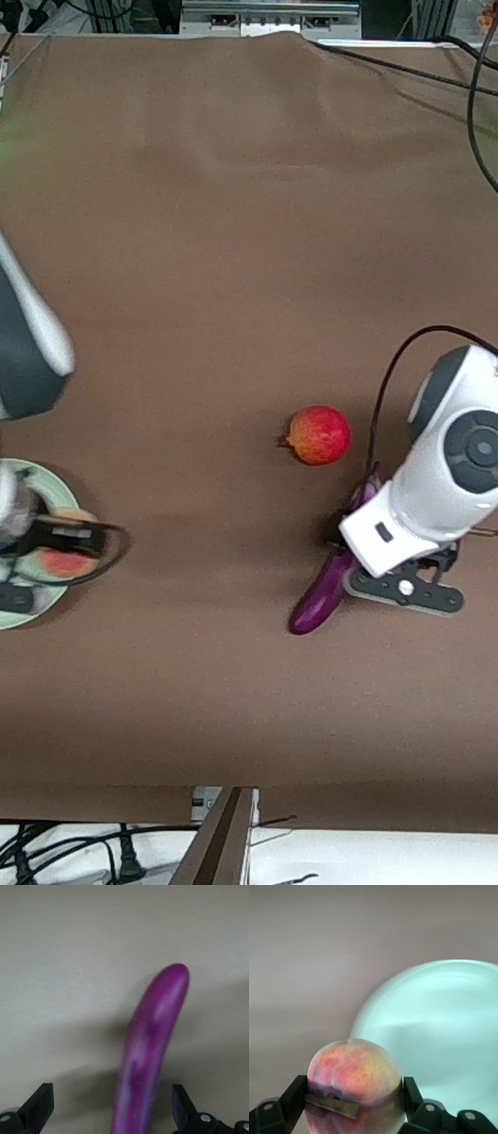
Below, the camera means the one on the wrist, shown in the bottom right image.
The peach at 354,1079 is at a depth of 4.7 in.
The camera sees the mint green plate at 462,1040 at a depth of 10.0 in.
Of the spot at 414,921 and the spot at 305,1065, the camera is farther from the spot at 305,1065.
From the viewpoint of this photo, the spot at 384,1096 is 4.9 in away.
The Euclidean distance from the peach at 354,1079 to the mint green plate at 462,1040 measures 7.1 in.
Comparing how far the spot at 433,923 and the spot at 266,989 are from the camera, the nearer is the spot at 433,923.
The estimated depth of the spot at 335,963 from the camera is 10.4 in.
